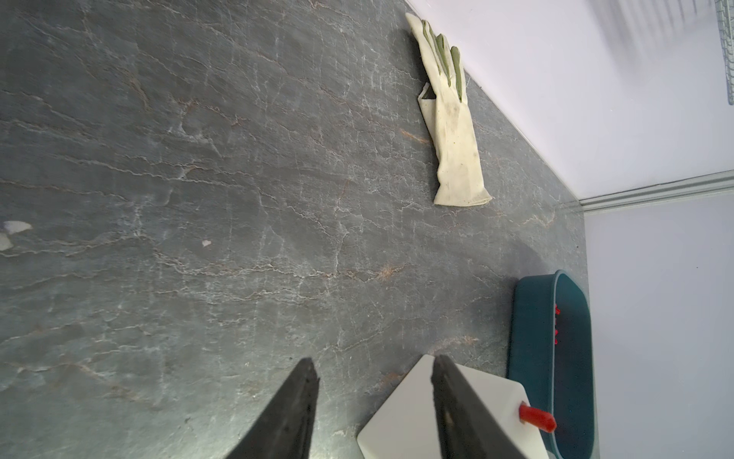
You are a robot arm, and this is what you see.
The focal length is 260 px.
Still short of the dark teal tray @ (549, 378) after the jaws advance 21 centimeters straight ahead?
no

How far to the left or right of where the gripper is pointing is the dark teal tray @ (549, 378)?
Approximately 234 millimeters right.

